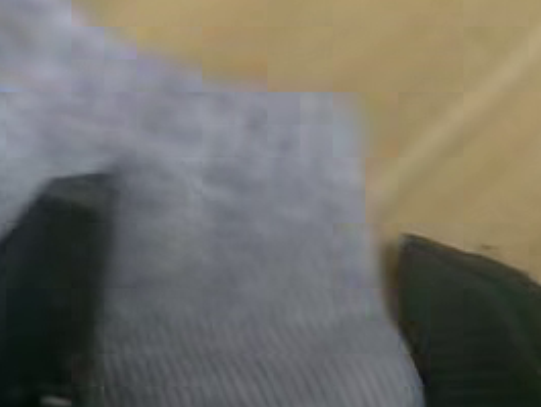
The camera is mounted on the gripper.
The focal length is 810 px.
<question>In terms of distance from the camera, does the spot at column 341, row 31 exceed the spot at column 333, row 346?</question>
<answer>Yes</answer>
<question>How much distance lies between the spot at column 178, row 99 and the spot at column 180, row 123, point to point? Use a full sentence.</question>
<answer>In the real scene, the spot at column 178, row 99 and the spot at column 180, row 123 are separated by 0.5 cm, point to point.</answer>
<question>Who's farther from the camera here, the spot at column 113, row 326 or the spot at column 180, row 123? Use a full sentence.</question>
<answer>Between the spot at column 113, row 326 and the spot at column 180, row 123, the object deeper in the scene is the spot at column 180, row 123.</answer>
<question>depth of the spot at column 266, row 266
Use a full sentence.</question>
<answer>In this image, the depth of the spot at column 266, row 266 is roughly 10.0 cm.</answer>
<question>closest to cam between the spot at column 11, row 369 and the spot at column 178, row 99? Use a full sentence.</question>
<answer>Of the spot at column 11, row 369 and the spot at column 178, row 99, nearest the camera position is the spot at column 11, row 369.</answer>
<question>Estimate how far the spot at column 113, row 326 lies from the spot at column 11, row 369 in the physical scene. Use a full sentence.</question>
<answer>The straight-line distance between the spot at column 11, row 369 and the spot at column 113, row 326 is 2.6 cm.</answer>
